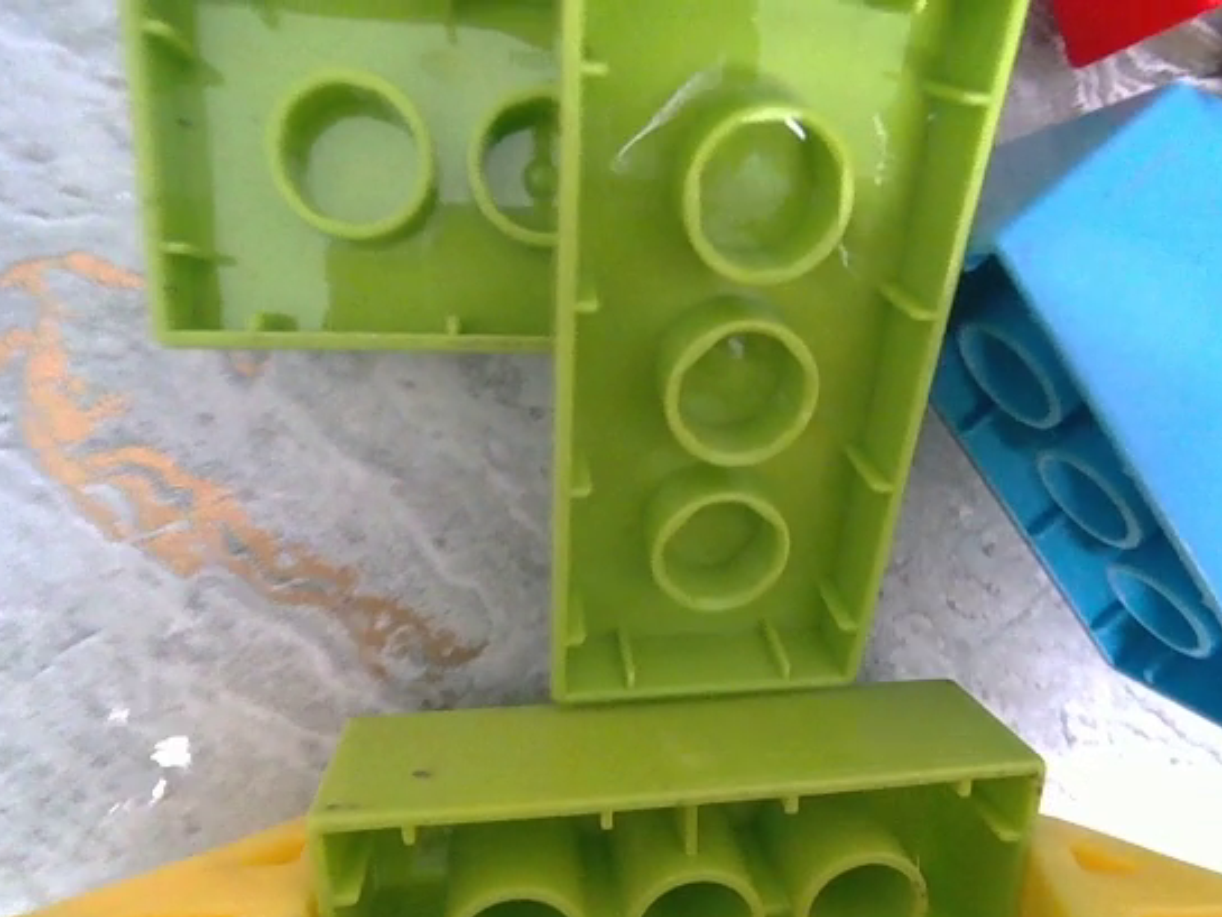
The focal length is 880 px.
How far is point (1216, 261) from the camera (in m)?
0.068
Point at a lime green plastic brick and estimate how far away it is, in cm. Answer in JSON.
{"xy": [765, 884], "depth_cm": 8.5}
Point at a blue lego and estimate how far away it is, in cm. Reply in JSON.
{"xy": [1140, 391], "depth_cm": 7.0}
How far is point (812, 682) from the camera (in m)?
0.090
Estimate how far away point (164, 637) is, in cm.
9.0
